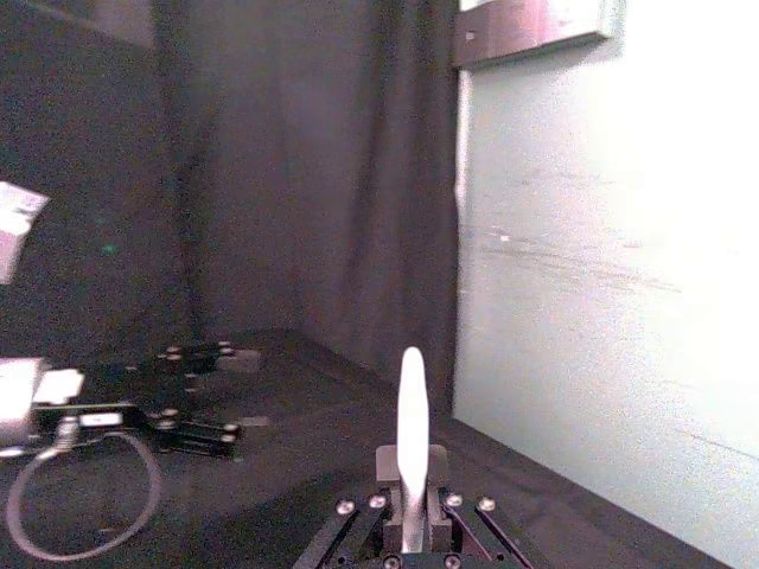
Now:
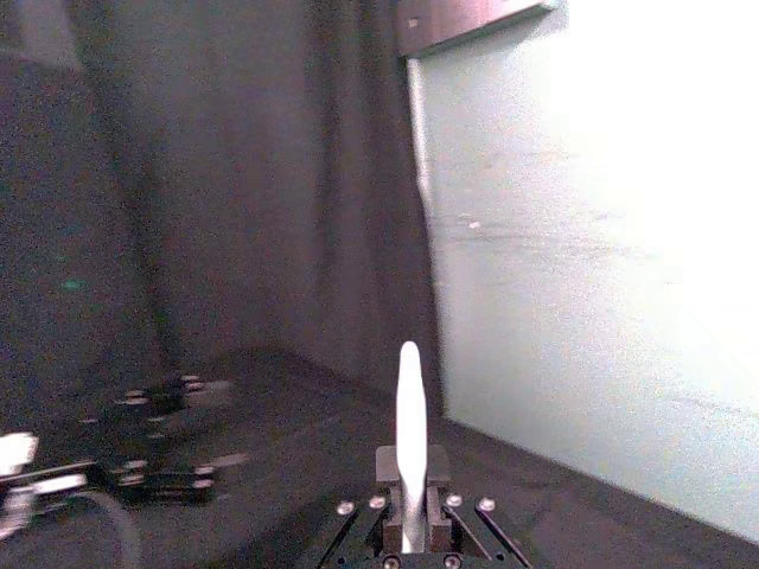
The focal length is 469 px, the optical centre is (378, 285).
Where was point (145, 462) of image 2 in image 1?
[179, 412]
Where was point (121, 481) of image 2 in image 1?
[157, 425]
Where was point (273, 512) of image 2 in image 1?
[285, 480]
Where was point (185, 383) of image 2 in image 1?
[219, 347]
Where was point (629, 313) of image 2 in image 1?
[646, 342]
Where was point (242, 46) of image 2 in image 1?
[303, 40]
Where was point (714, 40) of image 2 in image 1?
out of view
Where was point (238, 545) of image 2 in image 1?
[252, 505]
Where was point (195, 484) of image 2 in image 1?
[222, 437]
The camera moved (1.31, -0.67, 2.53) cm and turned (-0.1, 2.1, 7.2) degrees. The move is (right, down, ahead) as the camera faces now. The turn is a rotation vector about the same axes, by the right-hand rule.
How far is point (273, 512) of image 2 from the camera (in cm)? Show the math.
In image 1: (285, 480)
Lens distortion: small
Without the rotation = (285, 480) rotated by (0.1, -2.1, -7.2) degrees = (293, 492)
Disparity in x = 293 - 273 = 20 px
Pixels from centre = 293 - 378 = -85 px
Depth = (focal length * move right - pixels from centre * move ahead) / disparity = (469 * 1.31 - (-85) * 2.53) / 20 = (614.39 - (-215.05)) / 20 = 829.44 / 20 = 41.5 cm
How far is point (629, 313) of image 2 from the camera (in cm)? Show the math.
In image 1: (646, 342)
Lens distortion: small
Without the rotation = (646, 342) rotated by (0.1, -2.1, -7.2) degrees = (628, 308)
Disparity in y = 308 - 313 = -5 px, too small to triangulate
Depth by eye ≈ 65.6 cm
